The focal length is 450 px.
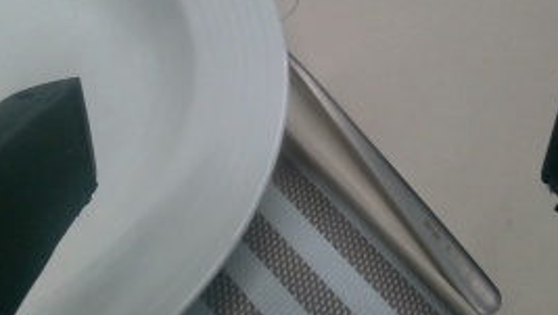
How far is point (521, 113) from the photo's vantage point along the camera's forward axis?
19.6 cm

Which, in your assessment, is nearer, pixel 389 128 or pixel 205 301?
pixel 205 301

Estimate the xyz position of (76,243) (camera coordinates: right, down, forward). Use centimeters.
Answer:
(-6.3, 2.6, 14.3)

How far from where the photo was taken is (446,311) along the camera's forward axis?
161 millimetres

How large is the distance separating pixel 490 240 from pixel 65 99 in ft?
0.511

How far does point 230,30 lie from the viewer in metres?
0.156

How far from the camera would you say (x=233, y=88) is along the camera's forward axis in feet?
0.483

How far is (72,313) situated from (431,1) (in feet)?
0.646

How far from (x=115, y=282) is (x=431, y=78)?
150 millimetres

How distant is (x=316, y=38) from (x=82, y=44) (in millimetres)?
95

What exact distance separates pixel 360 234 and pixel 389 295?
0.023 metres

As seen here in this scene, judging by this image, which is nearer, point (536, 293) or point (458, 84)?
point (536, 293)

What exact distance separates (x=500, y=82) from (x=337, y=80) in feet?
0.251

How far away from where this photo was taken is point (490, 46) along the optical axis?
0.207 m

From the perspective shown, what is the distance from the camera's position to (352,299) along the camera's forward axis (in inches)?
6.20

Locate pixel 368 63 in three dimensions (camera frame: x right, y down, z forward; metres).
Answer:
(0.039, -0.041, 0.195)

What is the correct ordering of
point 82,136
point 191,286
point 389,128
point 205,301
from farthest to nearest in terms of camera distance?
point 389,128 > point 205,301 > point 191,286 > point 82,136

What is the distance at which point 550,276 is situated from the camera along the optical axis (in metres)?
0.170

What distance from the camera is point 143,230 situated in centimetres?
12.7

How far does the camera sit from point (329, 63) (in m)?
0.192

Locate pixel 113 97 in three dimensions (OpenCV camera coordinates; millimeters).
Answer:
(-60, -22, 166)

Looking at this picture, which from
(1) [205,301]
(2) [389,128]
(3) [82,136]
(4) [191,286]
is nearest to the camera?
(3) [82,136]

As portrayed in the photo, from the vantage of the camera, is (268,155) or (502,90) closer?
(268,155)
